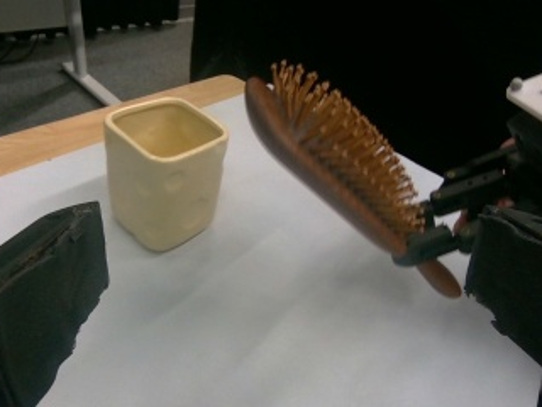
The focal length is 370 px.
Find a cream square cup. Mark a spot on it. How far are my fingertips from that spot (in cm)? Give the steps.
Where the fingertips would meet: at (283, 228), depth ≈ 11.4 cm
Cream square cup: at (166, 139), depth ≈ 35.5 cm
Forward = object depth - fingertip depth = 35.5 - 11.4 = 24.1 cm
Right of the fingertips ≈ -9.2 cm
Down from the fingertips ≈ -6.9 cm
Distance = √(forward² + right² + down²) = √(24.1² + (-9.2)² + (-6.9)²) = 26.7 cm
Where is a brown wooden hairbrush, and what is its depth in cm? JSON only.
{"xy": [315, 133], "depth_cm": 19.3}
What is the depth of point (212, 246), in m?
0.360
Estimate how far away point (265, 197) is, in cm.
42.9
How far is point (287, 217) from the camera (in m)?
0.412
